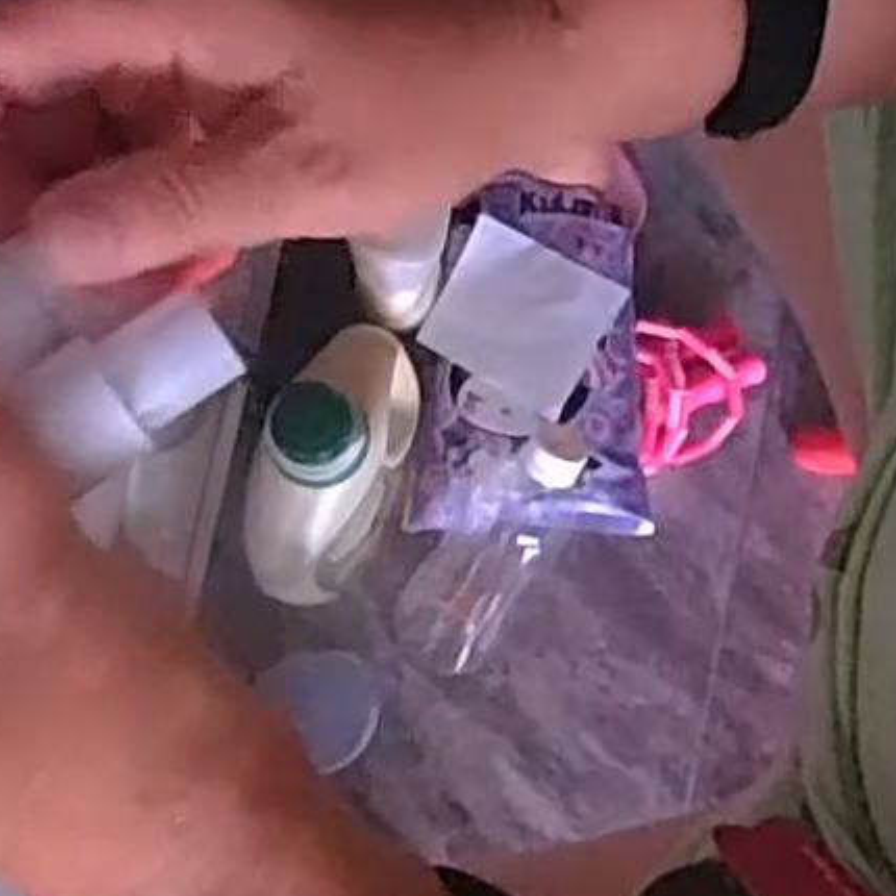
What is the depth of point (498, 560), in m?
0.705
